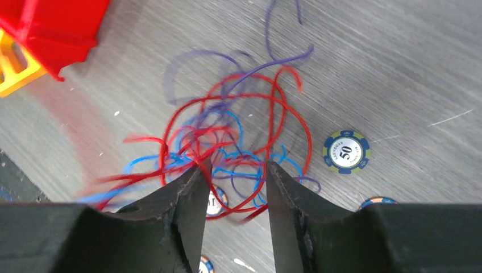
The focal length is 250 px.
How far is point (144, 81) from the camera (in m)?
0.286
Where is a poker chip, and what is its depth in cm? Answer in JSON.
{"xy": [347, 146], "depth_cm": 21.9}
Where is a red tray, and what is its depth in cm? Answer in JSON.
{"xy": [52, 25], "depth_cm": 24.5}
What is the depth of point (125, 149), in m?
0.307
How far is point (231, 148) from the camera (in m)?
0.259
